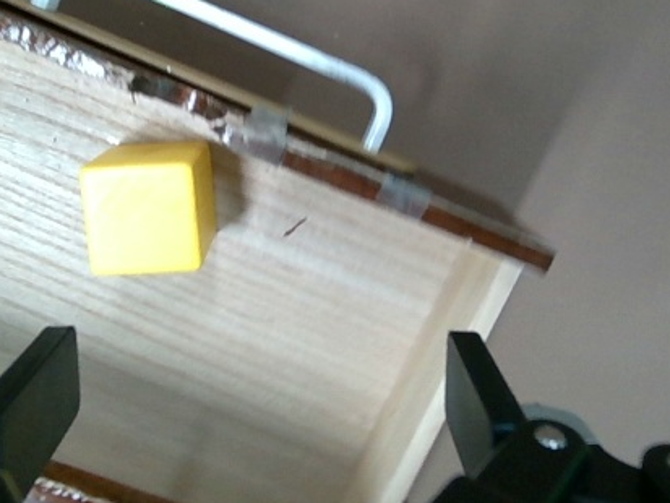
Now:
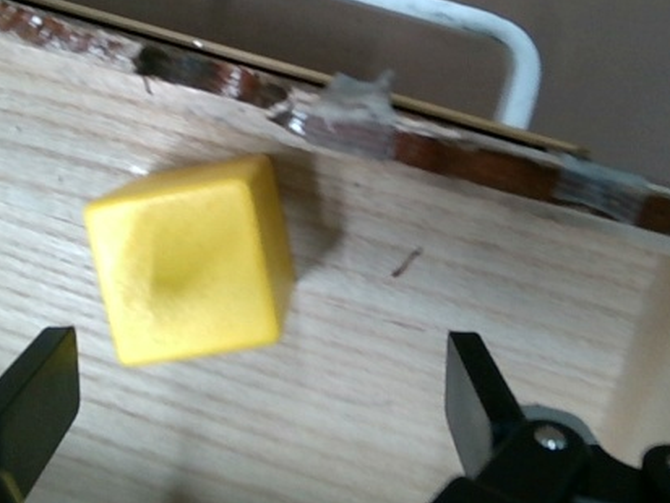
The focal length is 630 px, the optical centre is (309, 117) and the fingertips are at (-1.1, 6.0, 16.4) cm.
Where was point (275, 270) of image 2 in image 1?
[203, 223]
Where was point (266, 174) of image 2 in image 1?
[205, 157]
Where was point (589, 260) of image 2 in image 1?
[418, 238]
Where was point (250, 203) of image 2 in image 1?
[192, 179]
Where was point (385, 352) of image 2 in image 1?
[273, 286]
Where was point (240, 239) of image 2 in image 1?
[183, 202]
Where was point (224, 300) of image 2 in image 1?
[167, 241]
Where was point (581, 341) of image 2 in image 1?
[406, 291]
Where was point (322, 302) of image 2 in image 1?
[233, 247]
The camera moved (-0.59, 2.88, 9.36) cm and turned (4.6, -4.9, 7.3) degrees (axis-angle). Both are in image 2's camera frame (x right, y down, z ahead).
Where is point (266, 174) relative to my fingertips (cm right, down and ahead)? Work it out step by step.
In image 1: (205, 157)
Lens distortion: small
Corrected for the turn = (205, 157) rotated by (-4.6, 4.9, -7.3) degrees = (268, 217)
Disparity in y = 217 - 174 = 43 px
Pixels from centre = 217 - 117 = 100 px
Depth = (focal length · move down - pixels from centre · move ahead) / disparity = (630 · 2.88 - 100 · 9.36) / 43 = (1814.4 - 936) / 43 = 878.4 / 43 = 20.4 cm
Right of the camera = (x - centre x) · depth / focal length = (266 - 309) · 20.4 / 630 = -1.4 cm
Down from the camera = (y - centre y) · depth / focal length = (174 - 117) · 20.4 / 630 = 1.8 cm
From the fingertips = (right, down, depth) - fingertips = (-1.4, 1.8, 20.4) - (-1.1, 6.0, 16.4) = (-0.3, -4.2, 4.0) cm
Between the fingers? no
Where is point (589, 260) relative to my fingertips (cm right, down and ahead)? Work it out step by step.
In image 1: (418, 238)
Lens distortion: small
Corrected for the turn = (418, 238) rotated by (-4.6, 4.9, -7.3) degrees = (495, 275)
Disparity in x = 495 - 589 = -94 px
Pixels from centre = 495 - 309 = 186 px
Depth = (focal length · move right - pixels from centre · move ahead) / disparity = (630 · (-0.59) - 186 · 9.36) / (-94) = (-371.7 - 1740.96) / (-94) = -2112.66 / (-94) = 22.5 cm
Right of the camera = (x - centre x) · depth / focal length = (589 - 309) · 22.5 / 630 = 10.0 cm
Down from the camera = (y - centre y) · depth / focal length = (260 - 117) · 22.5 / 630 = 5.1 cm
From the fingertips = (right, down, depth) - fingertips = (10.0, 5.1, 22.5) - (-1.1, 6.0, 16.4) = (11.1, -0.9, 6.1) cm
Between the fingers? no
